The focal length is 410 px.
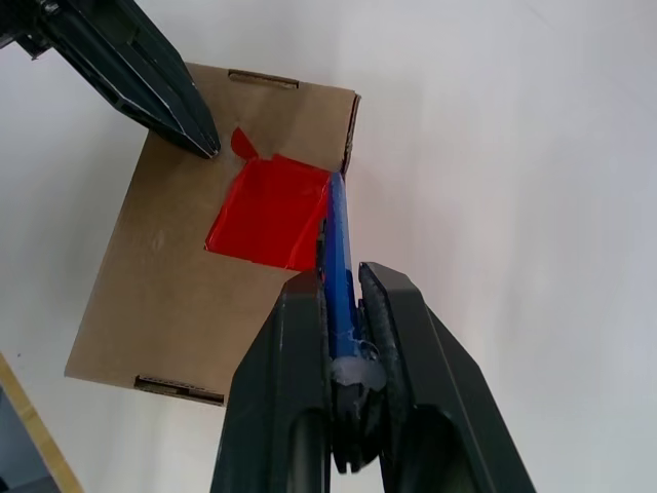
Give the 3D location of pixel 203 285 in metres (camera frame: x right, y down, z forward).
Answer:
(-0.041, 0.014, 0.144)

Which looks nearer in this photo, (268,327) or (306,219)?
(268,327)

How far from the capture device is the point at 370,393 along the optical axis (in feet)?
0.204

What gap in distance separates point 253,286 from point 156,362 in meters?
0.040

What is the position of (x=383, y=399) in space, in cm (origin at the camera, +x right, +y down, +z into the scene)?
(1.0, 2.4, 6.2)

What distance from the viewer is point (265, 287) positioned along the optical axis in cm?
14.4

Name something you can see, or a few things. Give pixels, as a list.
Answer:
- blue cutter [337,256]

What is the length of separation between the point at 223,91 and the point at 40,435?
0.183 m

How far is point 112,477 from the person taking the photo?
0.203 meters

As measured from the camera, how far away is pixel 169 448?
8.08 inches

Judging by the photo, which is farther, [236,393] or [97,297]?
[97,297]

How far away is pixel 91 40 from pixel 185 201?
2.48 inches

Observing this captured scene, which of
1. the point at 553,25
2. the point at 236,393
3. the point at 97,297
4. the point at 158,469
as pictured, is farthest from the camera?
the point at 553,25

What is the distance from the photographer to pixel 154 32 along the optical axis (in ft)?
0.497

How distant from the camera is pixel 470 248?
23.3 cm

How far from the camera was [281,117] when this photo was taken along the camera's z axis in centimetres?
17.4

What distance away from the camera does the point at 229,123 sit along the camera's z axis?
172 millimetres

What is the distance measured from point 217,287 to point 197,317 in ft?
0.041
